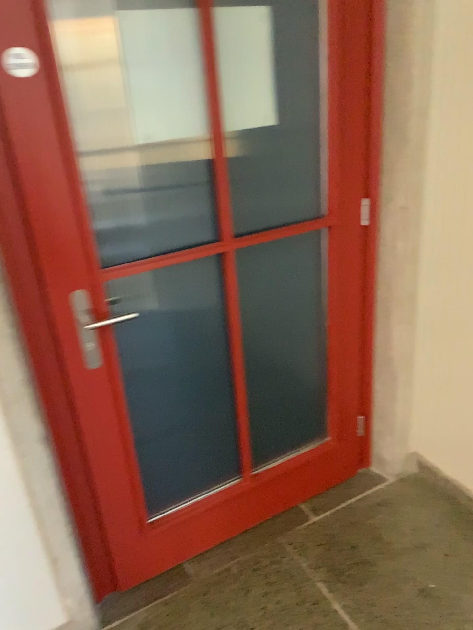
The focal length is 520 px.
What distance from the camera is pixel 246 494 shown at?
190cm

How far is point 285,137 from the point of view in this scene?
1.55 metres

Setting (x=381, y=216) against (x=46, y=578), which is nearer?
(x=46, y=578)

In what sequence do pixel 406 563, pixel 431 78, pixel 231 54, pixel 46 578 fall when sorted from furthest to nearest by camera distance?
pixel 406 563 > pixel 431 78 > pixel 46 578 > pixel 231 54

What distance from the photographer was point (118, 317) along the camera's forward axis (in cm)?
145

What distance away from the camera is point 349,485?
2.12m

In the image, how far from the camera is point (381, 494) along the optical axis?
2.04m

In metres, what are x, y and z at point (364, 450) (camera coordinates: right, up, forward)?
(0.53, -0.59, 2.15)

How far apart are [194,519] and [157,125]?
1.29 meters

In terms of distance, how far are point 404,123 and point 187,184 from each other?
71 centimetres

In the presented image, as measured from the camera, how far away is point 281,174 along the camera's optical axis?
1588 millimetres

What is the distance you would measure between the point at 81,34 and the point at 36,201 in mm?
396

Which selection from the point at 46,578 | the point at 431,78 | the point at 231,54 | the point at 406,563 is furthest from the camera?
the point at 406,563

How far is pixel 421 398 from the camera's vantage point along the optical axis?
2.04 m

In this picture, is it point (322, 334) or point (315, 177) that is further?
point (322, 334)

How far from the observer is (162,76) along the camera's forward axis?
1.32 m

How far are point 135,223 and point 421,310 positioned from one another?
112cm

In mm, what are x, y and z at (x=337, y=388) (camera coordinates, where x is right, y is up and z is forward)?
(389, -308, 1989)

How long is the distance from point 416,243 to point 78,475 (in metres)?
1.34

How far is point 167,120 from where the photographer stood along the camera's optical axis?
136 cm

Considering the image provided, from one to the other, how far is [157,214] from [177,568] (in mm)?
1222

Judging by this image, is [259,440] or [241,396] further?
[259,440]

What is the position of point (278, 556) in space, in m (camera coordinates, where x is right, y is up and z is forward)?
(0.15, -0.86, 1.81)
